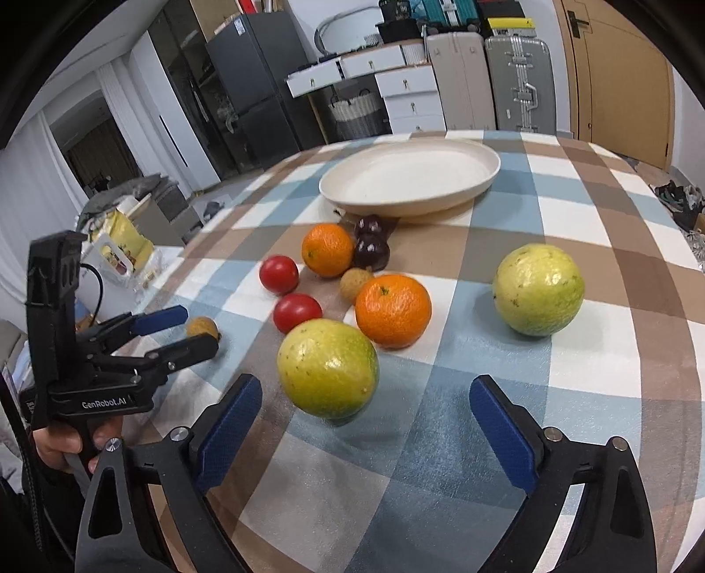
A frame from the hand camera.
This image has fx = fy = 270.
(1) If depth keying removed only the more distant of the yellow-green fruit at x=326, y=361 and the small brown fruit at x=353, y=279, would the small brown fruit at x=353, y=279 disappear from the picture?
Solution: yes
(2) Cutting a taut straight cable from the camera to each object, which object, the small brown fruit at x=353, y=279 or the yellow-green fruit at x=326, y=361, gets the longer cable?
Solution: the small brown fruit
